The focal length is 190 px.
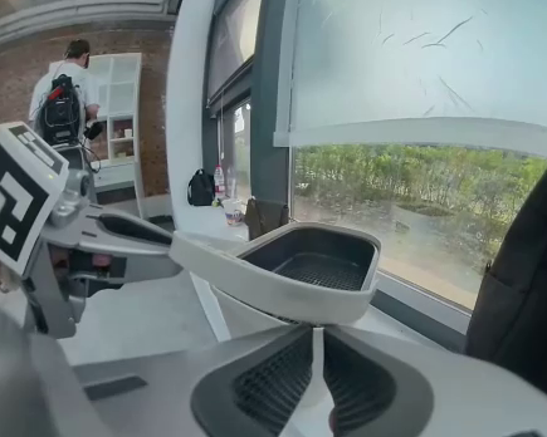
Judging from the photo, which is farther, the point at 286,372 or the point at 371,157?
the point at 371,157

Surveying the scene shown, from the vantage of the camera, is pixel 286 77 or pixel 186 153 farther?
pixel 186 153

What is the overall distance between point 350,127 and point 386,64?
0.172 metres

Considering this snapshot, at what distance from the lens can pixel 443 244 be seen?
28.7 cm

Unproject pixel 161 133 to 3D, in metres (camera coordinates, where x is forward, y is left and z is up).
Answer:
(2.084, 1.328, 0.983)

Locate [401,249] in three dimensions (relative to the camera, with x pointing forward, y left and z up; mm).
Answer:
(374, -298, -70)

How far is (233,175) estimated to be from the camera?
1315mm

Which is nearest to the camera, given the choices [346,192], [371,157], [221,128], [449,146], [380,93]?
[449,146]

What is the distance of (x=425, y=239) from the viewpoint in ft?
1.054

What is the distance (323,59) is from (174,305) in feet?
3.966

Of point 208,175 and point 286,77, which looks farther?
point 208,175

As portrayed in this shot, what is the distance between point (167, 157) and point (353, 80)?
1.312 m

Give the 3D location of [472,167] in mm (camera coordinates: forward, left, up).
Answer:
(222, -347, 104)

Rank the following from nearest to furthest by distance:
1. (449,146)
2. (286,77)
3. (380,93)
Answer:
(449,146) → (380,93) → (286,77)

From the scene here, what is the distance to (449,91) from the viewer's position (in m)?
0.217

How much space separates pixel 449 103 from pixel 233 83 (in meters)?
0.924

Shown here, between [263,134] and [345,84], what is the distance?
11.63 inches

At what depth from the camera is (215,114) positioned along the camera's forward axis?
122.6 centimetres

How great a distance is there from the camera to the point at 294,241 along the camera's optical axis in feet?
1.166

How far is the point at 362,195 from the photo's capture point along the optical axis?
0.455m

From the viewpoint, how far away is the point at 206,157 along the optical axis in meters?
1.398

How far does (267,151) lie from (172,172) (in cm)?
100.9

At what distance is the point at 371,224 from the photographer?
44.3 cm
